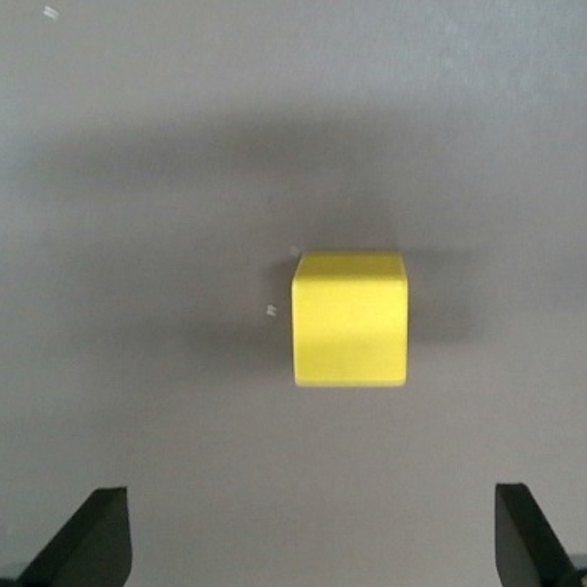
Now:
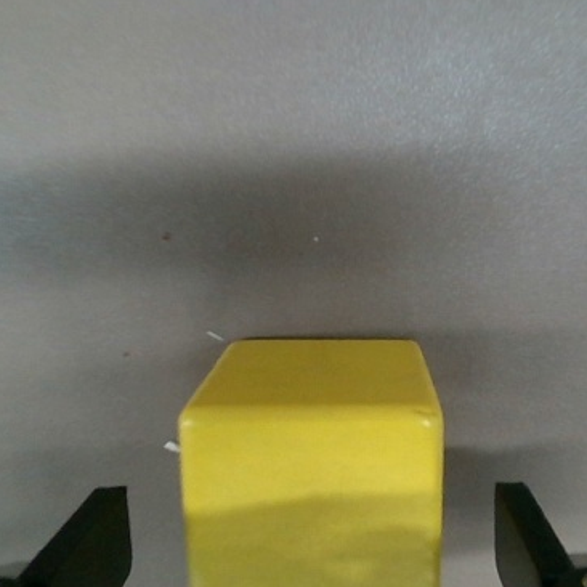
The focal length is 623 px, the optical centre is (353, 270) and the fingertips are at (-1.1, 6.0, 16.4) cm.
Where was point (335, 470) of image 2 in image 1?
[360, 305]
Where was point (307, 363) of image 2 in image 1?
[344, 261]
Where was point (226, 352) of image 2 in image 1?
[303, 257]
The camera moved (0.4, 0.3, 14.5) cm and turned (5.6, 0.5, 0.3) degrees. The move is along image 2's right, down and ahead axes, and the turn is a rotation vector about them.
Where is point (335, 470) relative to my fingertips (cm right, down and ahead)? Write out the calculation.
Same point in image 1: (360, 305)
Lens distortion: small
With the camera's turn undone = (360, 305) rotated by (-5.6, -0.5, -0.3) degrees = (355, 367)
Shift in y = 367 - 470 = -103 px
Pixels from centre = 367 - 270 = 97 px
Depth = (focal length × move down - pixels from centre × move ahead) / shift = (623 × 0.3 - 97 × 14.5) / (-103) = (186.9 - 1406.5) / (-103) = -1219.6 / (-103) = 11.8 cm
Right of the camera = (x - centre x) × depth / focal length = (335 - 353) × 11.8 / 623 = -0.3 cm
Down from the camera = (y - centre y) × depth / focal length = (470 - 270) × 11.8 / 623 = 3.8 cm
Offset = (right, down, depth) - fingertips = (-0.3, 3.8, 11.8) - (-1.1, 6.0, 16.4) = (0.8, -2.2, -4.6) cm
Between the fingers? no
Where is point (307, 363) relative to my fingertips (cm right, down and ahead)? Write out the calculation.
Same point in image 1: (344, 261)
Lens distortion: small
With the camera's turn undone = (344, 261) rotated by (-5.6, -0.5, -0.3) degrees = (339, 322)
Shift in y = 322 - 363 = -41 px
Pixels from centre = 322 - 270 = 52 px
Depth = (focal length × move down - pixels from centre × move ahead) / shift = (623 × 0.3 - 52 × 14.5) / (-41) = (186.9 - 754) / (-41) = -567.1 / (-41) = 13.8 cm
Right of the camera = (x - centre x) × depth / focal length = (307 - 353) × 13.8 / 623 = -1.0 cm
Down from the camera = (y - centre y) × depth / focal length = (363 - 270) × 13.8 / 623 = 2.1 cm
Offset = (right, down, depth) - fingertips = (-1.0, 2.1, 13.8) - (-1.1, 6.0, 16.4) = (0.1, -3.9, -2.6) cm
Between the fingers? no
